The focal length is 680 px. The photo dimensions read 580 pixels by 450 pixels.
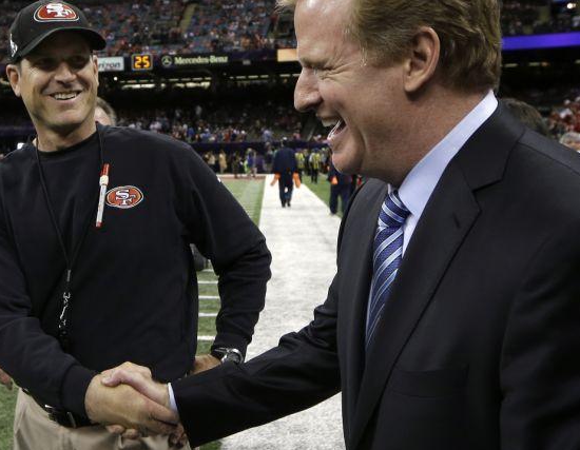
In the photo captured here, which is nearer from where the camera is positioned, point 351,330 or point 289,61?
point 351,330

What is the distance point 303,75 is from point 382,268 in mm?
446

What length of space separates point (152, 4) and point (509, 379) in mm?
54929

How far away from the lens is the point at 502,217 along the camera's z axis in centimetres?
113

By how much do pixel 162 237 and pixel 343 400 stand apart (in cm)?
93

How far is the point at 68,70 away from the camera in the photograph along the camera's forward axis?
226 centimetres

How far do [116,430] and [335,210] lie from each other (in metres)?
14.5

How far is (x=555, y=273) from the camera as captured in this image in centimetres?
99

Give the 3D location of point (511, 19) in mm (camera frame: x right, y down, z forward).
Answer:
(13318, -12337, 40215)

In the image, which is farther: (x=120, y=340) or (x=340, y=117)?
(x=120, y=340)

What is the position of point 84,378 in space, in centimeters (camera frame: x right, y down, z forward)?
(-56, 42, 185)

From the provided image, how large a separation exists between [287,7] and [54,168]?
41.9 inches

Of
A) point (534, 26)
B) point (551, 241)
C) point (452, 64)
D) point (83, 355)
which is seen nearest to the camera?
point (551, 241)

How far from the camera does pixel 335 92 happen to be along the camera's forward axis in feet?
4.51

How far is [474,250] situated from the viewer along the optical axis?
3.78 feet

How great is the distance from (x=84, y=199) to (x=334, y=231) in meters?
11.1

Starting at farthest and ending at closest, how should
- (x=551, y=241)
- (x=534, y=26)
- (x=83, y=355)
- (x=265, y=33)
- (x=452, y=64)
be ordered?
(x=265, y=33) > (x=534, y=26) > (x=83, y=355) > (x=452, y=64) > (x=551, y=241)

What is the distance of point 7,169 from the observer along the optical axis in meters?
2.25

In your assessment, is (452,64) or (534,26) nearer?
(452,64)

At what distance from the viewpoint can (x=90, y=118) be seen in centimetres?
230

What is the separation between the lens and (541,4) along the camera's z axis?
40.8 meters

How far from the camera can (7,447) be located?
4080mm

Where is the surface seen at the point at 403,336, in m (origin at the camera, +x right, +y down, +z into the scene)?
(0.20, 0.20, 1.21)
